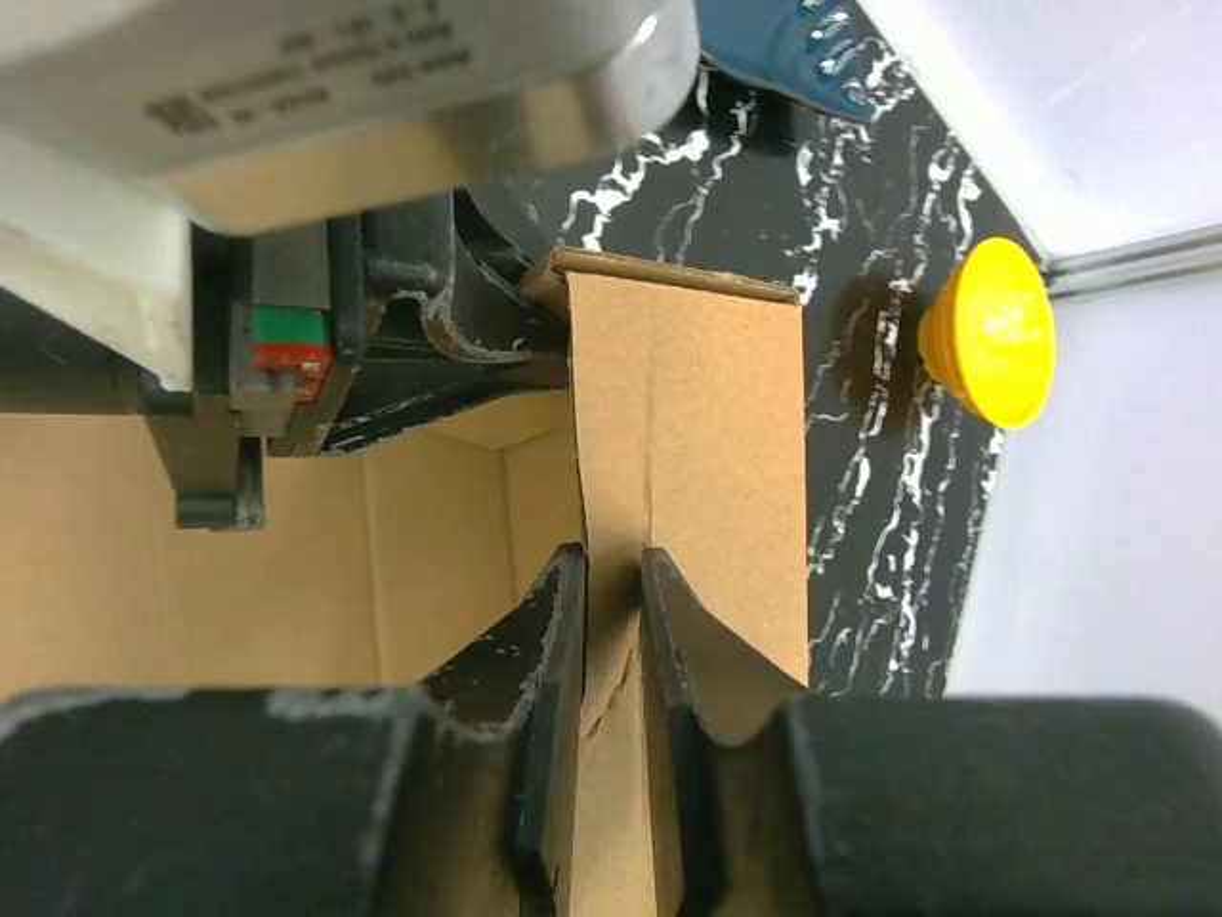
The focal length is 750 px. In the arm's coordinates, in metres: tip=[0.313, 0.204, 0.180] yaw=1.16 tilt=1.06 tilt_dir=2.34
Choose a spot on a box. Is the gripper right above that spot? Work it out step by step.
Box: pixel (392, 549)
Where the gripper would land: (609, 564)
Gap right in the picture ≈ 0.010 m, ignoring height (the point only appears left of the landing spot because of the viewpoint)
Gap up in the picture ≈ -0.003 m
Picture right, in the arm's axes = (cos(yaw), sin(yaw)) = (cos(1.16), sin(1.16)) = (0.399, 0.917)
Picture up, in the arm's axes = (-sin(yaw), cos(yaw)) = (-0.917, 0.399)
Move = gap right * picture right + gap up * picture up = 0.010 * (0.399, 0.917) + (-0.003) * (-0.917, 0.399) = (0.007, 0.008) m
Goal = tip + move = (0.313, 0.204) + (0.007, 0.008) = (0.320, 0.212) m
Length of the move = sqrt(0.007^2 + 0.008^2) = 0.011 m
Lined up (within 0.02 m)? 0.011 < 0.02, so yes
